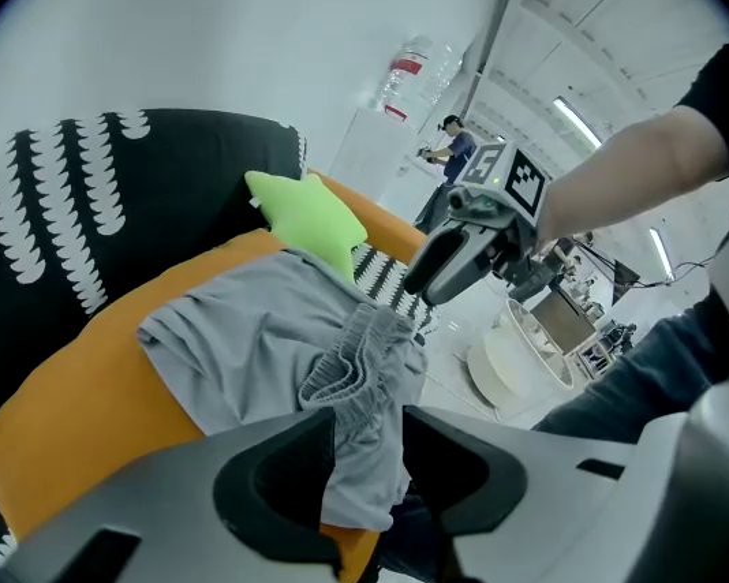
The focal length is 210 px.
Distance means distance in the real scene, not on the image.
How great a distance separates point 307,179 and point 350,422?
0.572 meters

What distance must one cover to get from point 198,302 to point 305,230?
0.289m

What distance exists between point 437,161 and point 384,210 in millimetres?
1469

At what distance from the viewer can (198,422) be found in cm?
9.7

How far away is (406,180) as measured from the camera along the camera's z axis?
1.826 m

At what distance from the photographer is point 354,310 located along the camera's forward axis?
245 millimetres

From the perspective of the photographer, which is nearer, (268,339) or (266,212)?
(268,339)

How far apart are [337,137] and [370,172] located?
0.710ft

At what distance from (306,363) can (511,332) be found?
3.398 feet

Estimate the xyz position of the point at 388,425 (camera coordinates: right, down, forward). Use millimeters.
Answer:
(21, 114, 155)

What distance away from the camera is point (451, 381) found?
1.006 m

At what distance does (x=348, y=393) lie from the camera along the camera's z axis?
0.154 m

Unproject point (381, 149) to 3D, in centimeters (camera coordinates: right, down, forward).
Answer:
(7.5, -63.9, 83.1)

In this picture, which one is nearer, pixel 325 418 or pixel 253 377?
pixel 325 418

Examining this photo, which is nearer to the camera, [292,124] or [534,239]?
[534,239]

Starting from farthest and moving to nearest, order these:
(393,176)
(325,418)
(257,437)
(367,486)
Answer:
(393,176), (367,486), (325,418), (257,437)

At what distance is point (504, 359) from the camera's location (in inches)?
34.38

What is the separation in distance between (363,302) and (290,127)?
22.35 inches

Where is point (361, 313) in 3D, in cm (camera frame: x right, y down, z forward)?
(-0.4, 2.5, 23.5)

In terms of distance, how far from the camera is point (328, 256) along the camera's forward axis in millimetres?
426

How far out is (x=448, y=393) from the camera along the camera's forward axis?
94.4cm

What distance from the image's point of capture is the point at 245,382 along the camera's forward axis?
124 mm

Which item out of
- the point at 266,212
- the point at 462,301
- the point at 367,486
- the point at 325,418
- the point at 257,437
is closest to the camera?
the point at 257,437
